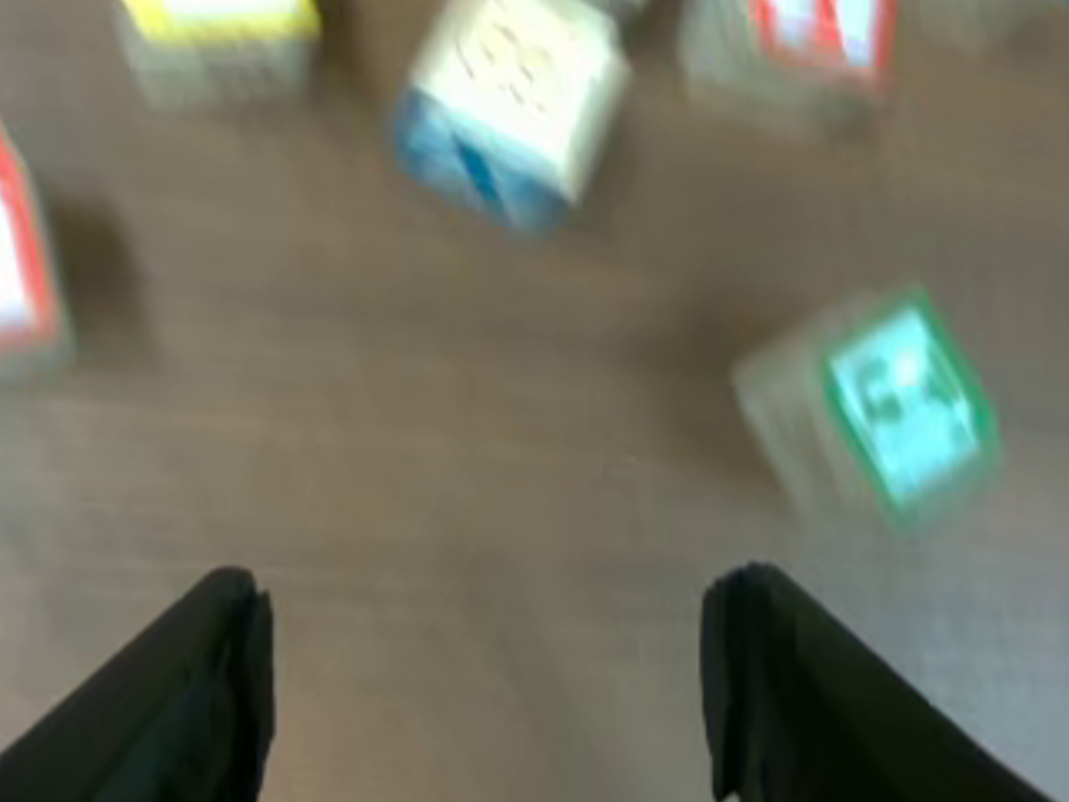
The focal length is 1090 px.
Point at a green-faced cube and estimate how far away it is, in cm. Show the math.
Location: (860, 394)
Edges: (777, 469), (959, 358)
Size in the image = √((959 − 777)² + (469 − 358)²) = 213 px
Real size ≈ 4.1 cm
Depth = focal length × real size ÷ size in the image = 1090 × 4.1 ÷ 213 = 21.0 cm
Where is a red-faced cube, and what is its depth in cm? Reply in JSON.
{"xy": [787, 24], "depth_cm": 20.9}
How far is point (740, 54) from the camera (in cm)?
22.0
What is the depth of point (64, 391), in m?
0.186
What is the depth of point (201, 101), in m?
0.203
